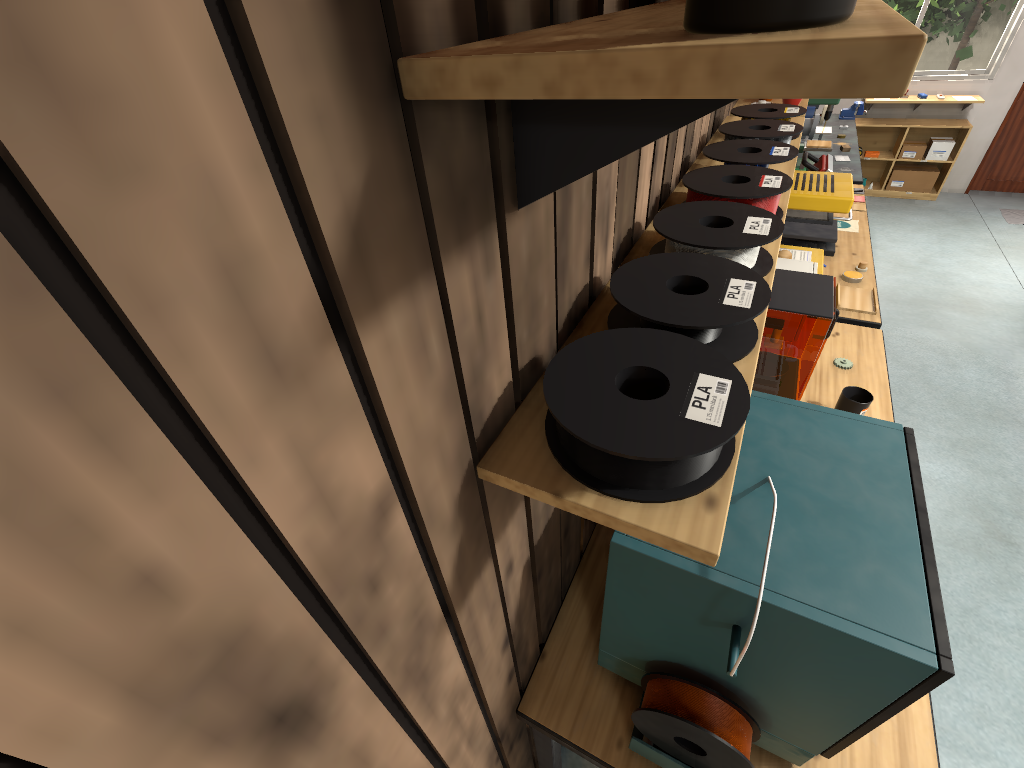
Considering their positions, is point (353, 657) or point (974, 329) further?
point (974, 329)

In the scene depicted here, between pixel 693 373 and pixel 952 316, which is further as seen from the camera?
pixel 952 316

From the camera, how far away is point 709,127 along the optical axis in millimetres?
1359

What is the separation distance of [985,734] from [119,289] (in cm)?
241.0

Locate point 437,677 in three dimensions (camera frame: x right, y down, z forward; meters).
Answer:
(-0.088, 0.347, 0.543)

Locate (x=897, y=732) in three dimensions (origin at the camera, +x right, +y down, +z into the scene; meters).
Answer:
(0.718, 0.649, 0.857)

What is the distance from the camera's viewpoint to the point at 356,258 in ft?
0.894

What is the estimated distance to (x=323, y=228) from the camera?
0.247m

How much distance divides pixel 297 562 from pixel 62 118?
0.257 m

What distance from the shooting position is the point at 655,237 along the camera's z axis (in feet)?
2.884

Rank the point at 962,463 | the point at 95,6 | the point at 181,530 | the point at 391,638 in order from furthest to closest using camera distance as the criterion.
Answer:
the point at 962,463 → the point at 391,638 → the point at 181,530 → the point at 95,6

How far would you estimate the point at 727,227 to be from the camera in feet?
2.412

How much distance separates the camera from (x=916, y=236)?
4.137 m

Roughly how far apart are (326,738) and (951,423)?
3260mm

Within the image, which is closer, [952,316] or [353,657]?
[353,657]

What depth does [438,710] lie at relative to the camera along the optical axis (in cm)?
57.2

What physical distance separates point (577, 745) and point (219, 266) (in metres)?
1.038

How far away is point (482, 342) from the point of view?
44.1cm

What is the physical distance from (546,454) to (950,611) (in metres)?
2.222

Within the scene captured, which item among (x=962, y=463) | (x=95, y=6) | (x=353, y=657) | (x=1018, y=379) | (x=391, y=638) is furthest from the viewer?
(x=1018, y=379)

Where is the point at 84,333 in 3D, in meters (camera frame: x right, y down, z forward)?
(-0.163, -0.019, 0.175)

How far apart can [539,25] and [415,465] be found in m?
0.385

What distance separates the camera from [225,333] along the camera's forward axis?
0.215 m
